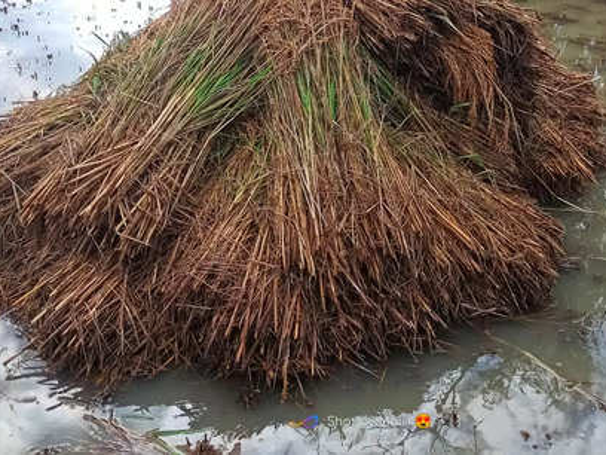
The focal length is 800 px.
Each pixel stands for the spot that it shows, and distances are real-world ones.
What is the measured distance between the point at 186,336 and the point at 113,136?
1.08 metres

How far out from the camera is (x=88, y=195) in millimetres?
3845

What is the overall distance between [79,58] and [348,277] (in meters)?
4.81

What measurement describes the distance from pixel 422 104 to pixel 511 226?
84 cm

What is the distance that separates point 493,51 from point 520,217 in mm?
992

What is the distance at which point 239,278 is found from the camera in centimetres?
356

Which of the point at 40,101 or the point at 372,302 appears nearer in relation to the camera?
the point at 372,302

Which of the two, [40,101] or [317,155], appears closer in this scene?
[317,155]

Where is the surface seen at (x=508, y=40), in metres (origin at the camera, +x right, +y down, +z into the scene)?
(1.18, -1.07, 4.51)

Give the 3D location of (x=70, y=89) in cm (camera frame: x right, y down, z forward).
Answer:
(-139, -83, 491)

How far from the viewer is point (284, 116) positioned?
3962 millimetres

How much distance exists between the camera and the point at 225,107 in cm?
404

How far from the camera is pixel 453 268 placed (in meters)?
3.81

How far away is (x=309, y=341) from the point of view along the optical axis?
356cm

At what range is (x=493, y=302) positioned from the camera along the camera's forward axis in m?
3.93

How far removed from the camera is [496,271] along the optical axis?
3935 mm

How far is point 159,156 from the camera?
12.8 ft

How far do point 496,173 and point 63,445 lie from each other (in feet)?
8.58

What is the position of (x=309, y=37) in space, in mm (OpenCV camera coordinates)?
(35, -961, 4062)

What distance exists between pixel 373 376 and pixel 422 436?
40 cm
